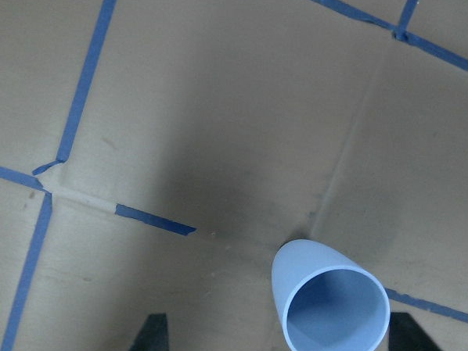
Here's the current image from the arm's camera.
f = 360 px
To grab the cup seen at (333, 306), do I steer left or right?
right
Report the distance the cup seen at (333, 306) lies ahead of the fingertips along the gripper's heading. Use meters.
0.161 meters
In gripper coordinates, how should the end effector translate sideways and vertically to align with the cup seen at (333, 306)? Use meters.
right 0.060 meters, then down 0.068 meters
